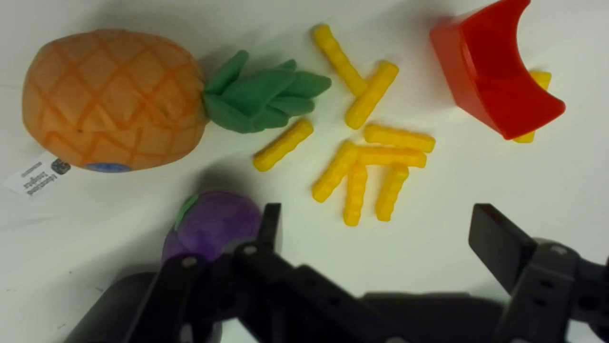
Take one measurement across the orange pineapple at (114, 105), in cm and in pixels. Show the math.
Physical span ~ 7.6 cm
Opposite edges: (111, 164), (120, 30)
Span in the image = sqrt((120 - 111)**2 + (164 - 30)**2) = 134 px
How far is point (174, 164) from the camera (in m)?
0.271
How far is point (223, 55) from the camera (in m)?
0.245
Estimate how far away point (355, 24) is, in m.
0.241
